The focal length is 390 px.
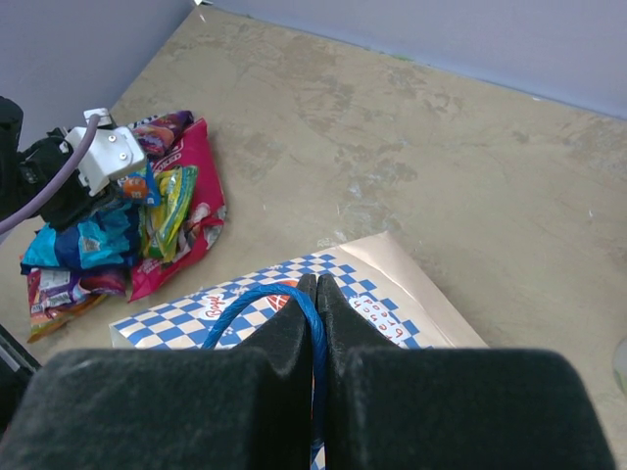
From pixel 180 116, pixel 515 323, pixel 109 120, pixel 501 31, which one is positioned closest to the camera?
pixel 109 120

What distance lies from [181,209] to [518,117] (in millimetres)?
483

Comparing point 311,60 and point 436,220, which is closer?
point 436,220

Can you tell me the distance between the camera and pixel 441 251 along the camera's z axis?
49.5 cm

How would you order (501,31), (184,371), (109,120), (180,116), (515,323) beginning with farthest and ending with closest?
1. (180,116)
2. (501,31)
3. (515,323)
4. (109,120)
5. (184,371)

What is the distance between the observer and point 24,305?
0.623m

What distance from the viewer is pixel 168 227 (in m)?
0.506

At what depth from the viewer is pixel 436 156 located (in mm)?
546

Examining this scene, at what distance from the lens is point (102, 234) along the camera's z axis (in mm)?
512

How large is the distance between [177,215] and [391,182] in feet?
0.973

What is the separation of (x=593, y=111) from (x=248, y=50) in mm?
574

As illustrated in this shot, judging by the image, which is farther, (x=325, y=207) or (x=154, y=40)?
(x=154, y=40)

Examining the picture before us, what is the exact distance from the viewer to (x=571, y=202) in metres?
0.478

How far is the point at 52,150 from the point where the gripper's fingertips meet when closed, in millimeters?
361

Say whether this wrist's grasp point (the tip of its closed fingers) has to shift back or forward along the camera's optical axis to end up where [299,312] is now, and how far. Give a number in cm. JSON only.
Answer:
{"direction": "back", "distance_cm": 4.7}

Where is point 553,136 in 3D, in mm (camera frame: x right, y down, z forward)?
(315, -140, 515)

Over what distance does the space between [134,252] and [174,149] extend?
0.174m

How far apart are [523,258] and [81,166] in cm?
50.5

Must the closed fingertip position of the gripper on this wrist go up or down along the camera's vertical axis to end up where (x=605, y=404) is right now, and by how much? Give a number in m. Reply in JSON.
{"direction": "down", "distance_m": 0.156}

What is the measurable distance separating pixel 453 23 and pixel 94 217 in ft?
1.852

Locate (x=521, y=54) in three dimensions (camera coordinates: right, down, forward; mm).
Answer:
(274, -253, 517)

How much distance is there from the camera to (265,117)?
646mm

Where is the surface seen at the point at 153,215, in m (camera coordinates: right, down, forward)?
(-0.235, -0.034, 0.539)

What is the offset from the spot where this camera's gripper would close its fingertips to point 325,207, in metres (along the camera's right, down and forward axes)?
(0.009, -0.064, 0.408)

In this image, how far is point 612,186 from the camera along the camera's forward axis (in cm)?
47.3

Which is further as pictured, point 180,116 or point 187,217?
point 180,116

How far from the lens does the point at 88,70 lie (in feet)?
2.339
